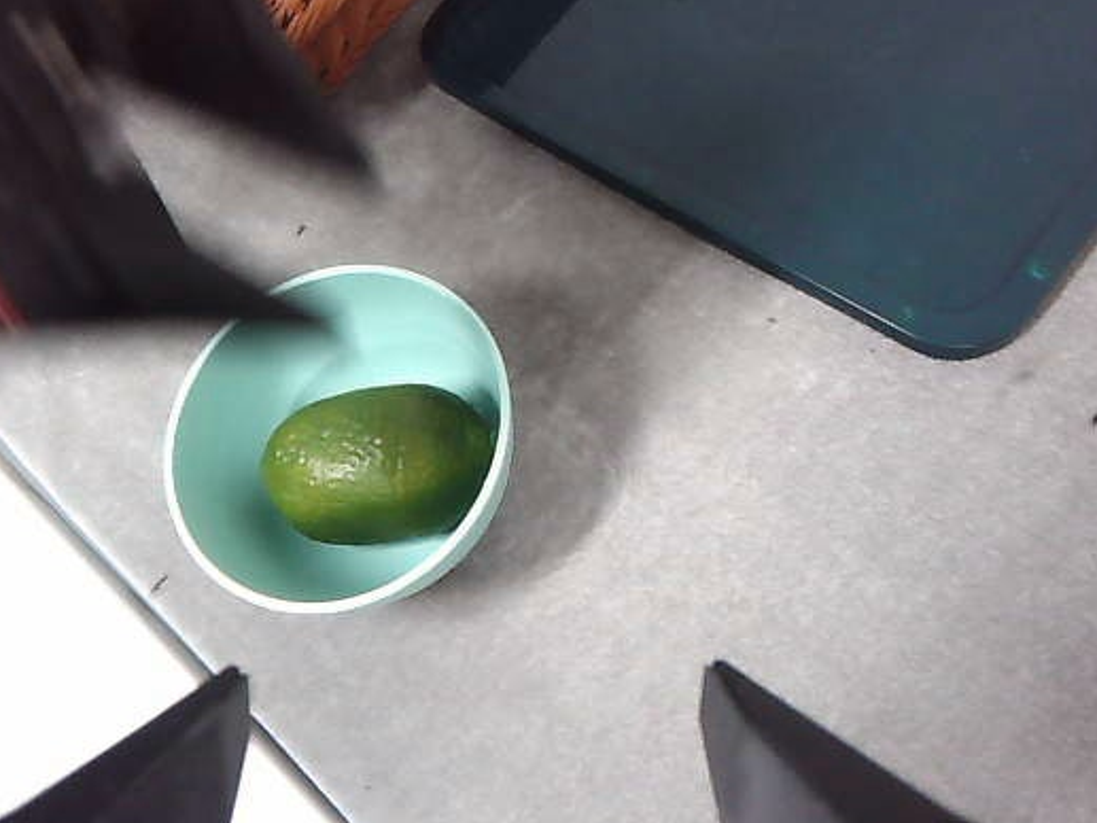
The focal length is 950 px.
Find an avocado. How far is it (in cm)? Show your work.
Location: (376, 463)
Edge pixels: (377, 387), (377, 544)
Span in pixels = 544 - 387 = 157 px
Physical span ~ 5.3 cm
Depth = focal length * physical span / span in pixels = 950 * 5.3 / 157 = 32.1 cm
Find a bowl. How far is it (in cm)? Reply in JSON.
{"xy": [213, 493], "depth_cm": 32.9}
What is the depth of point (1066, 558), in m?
0.29
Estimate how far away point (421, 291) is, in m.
0.32
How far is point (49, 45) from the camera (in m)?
0.18
